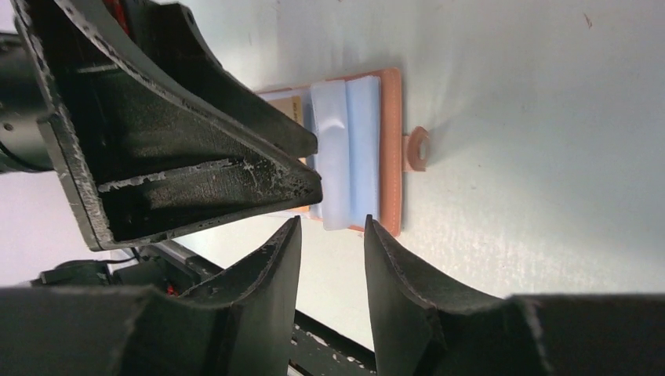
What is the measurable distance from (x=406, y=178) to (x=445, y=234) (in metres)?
0.040

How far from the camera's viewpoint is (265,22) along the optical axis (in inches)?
11.03

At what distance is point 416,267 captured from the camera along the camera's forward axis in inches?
3.64

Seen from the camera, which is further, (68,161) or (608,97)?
(608,97)

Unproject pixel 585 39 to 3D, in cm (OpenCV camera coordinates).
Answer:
(10.6, -6.3, 14.2)

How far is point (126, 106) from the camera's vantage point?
122mm

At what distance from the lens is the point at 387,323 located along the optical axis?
8.3 cm

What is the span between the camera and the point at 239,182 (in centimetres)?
13.6

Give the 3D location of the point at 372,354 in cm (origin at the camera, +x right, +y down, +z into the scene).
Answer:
(2.7, 12.4, 25.1)

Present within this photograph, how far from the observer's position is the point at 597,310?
32 mm

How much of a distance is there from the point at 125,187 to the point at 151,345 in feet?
0.369

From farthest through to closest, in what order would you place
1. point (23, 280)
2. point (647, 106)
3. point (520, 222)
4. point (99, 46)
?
point (23, 280)
point (520, 222)
point (647, 106)
point (99, 46)

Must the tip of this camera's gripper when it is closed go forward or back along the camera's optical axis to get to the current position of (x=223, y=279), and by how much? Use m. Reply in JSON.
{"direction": "back", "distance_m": 0.066}

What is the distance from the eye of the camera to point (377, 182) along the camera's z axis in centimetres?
22.2

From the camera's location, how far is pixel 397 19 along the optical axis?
19.9 centimetres

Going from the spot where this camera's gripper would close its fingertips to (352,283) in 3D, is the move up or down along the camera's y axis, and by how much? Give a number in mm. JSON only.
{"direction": "down", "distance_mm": 54}

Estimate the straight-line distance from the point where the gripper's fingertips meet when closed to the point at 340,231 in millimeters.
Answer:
106

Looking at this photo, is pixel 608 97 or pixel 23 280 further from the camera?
pixel 23 280

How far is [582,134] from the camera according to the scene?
0.147m

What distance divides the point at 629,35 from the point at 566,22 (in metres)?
0.023

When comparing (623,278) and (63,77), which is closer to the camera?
(63,77)

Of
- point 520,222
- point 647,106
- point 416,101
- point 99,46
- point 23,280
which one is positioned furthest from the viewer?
point 23,280

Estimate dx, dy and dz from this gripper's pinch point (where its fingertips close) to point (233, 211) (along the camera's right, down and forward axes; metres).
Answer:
(-0.040, -0.008, -0.012)

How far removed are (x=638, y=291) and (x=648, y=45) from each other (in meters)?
0.100

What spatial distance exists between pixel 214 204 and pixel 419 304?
100mm

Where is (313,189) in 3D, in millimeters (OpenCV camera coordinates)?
(-9, 1, 141)

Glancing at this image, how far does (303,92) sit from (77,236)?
0.661m
